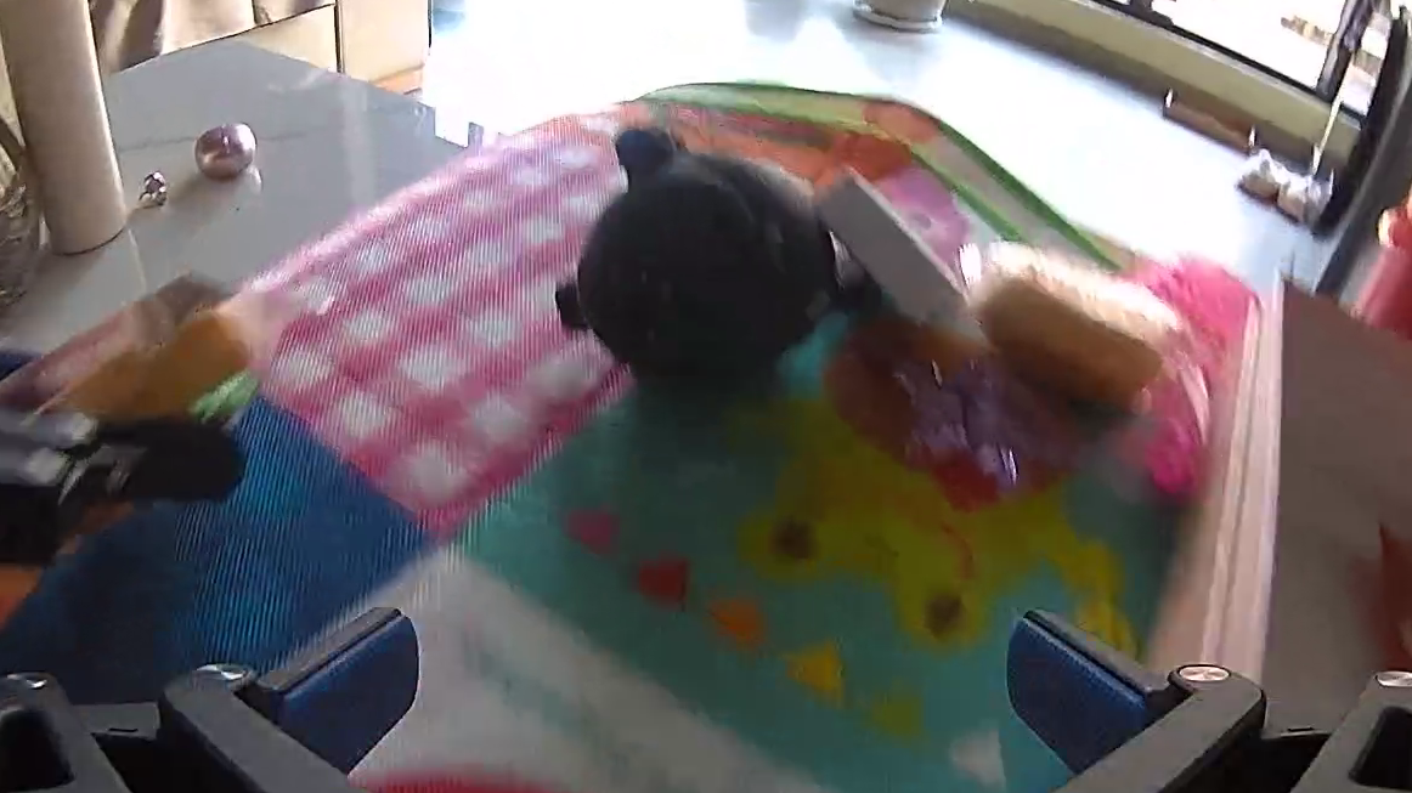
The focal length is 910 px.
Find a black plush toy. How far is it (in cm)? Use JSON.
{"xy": [707, 270], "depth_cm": 25.2}
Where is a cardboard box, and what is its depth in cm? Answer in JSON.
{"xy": [1355, 434], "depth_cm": 26.8}
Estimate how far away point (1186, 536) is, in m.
0.24
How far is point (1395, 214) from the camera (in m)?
0.68
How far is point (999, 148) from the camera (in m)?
1.93
